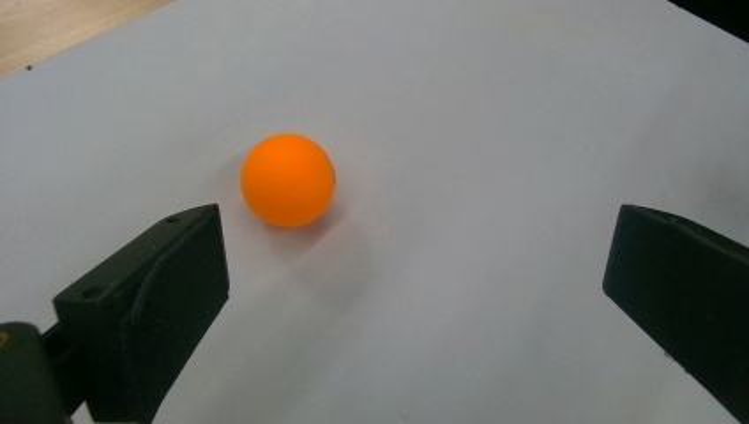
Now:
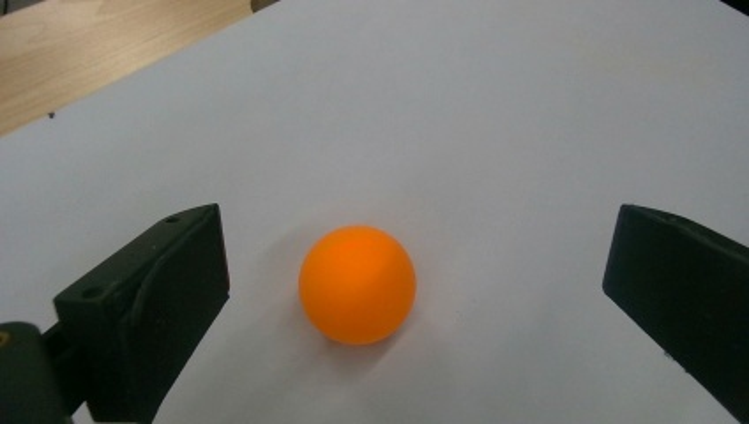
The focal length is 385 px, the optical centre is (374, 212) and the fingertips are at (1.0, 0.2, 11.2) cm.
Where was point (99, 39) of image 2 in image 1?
[68, 12]
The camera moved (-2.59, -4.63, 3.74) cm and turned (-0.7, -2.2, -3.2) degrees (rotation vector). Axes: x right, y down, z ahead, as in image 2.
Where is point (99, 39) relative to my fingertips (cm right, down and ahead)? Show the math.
In image 1: (68, 12)
Lens distortion: small
Without the rotation = (68, 12) rotated by (0.7, 2.2, 3.2) degrees = (101, -4)
Parallax in y = -4 - 39 = -43 px
Pixels from centre = -4 - 212 = -216 px
Depth = (focal length * move down - pixels from centre * move ahead) / parallax = (385 * (-4.63) - (-216) * 3.74) / (-43) = (-1782.55 - (-807.84)) / (-43) = -974.71 / (-43) = 22.7 cm
Right of the camera ~ -16.4 cm
Down from the camera ~ -10.3 cm
From the fingertips = (right, down, depth) - fingertips = (-16.4, -10.3, 22.7) - (1.0, 0.2, 11.2) = (-17.4, -10.5, 11.5) cm
Is that point where the fingertips would close? no
